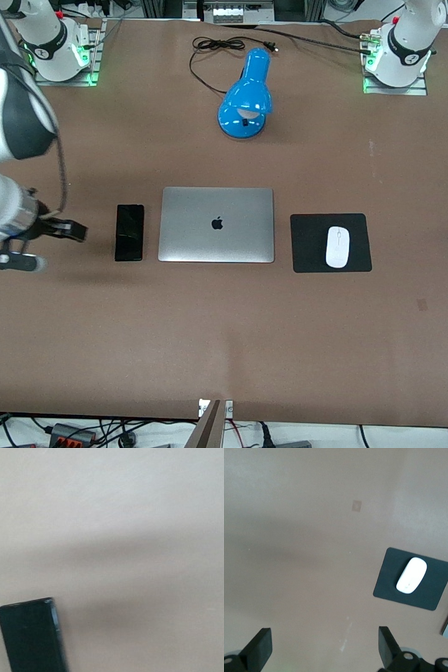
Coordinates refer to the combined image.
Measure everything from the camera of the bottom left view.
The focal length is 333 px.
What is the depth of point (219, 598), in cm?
40.1
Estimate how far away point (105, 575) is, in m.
0.40
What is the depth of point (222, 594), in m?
0.40
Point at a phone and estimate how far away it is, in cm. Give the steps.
Position in the image: (34, 656)
Opposite edges: (10, 666), (65, 654)
Span in the image = sqrt((65 - 10)^2 + (666 - 654)^2) = 56 px
Real span: about 7.2 cm
Depth = focal length * real span / span in the image = 333 * 7.2 / 56 = 42.8 cm
